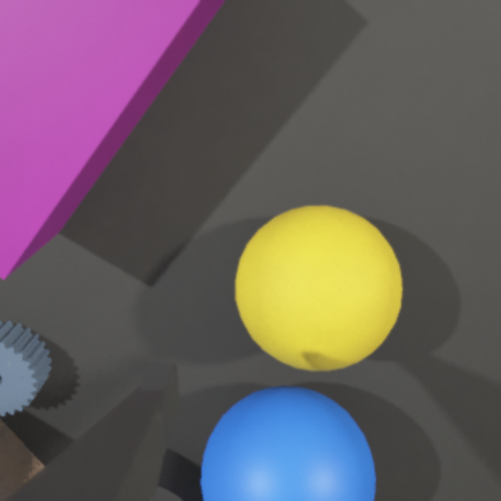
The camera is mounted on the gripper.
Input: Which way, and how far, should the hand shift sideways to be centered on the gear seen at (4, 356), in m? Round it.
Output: left 0.12 m
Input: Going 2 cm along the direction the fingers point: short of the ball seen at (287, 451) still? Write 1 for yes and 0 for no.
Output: 1
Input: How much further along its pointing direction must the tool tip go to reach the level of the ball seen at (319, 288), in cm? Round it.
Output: 4 cm
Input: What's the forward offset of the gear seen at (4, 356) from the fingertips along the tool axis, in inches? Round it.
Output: 3 in
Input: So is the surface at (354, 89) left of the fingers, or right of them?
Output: right
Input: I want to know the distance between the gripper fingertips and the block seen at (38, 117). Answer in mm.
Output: 109 mm
